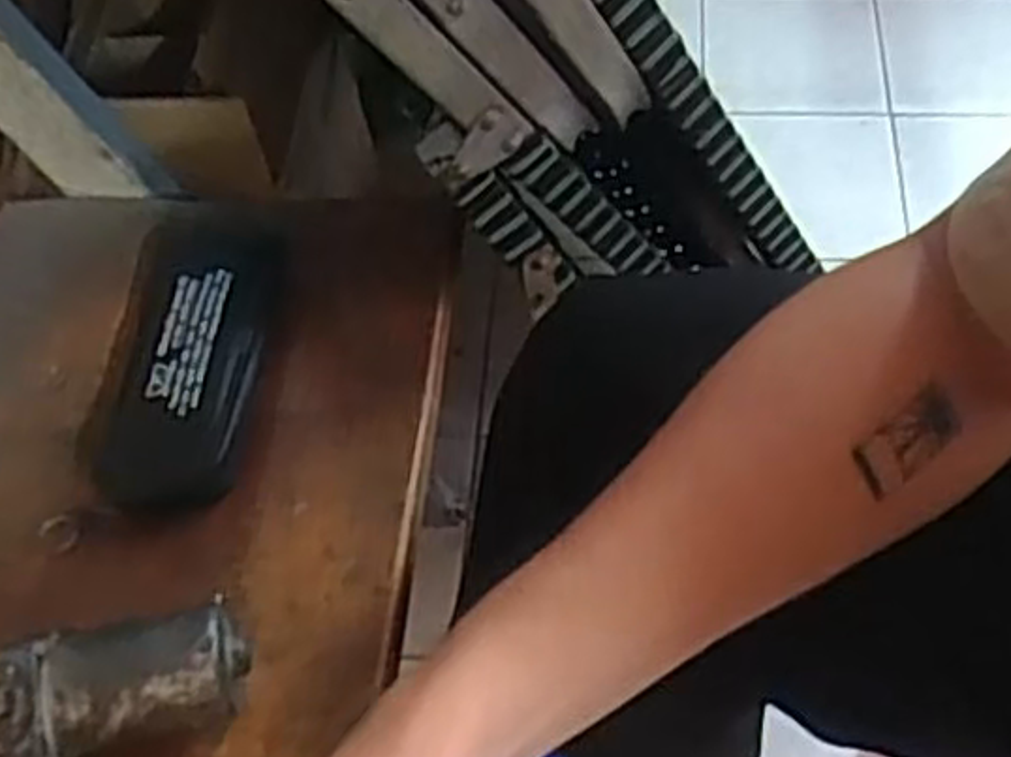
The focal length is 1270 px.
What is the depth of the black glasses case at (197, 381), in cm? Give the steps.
Opposite edges: (214, 218), (138, 514)
True size ≈ 15.8 cm
Apparent size = √((214 - 138)² + (514 - 218)²) = 306 px
Distance from the camera = focal length × true size / apparent size = 1270 × 15.8 / 306 = 65.6 cm
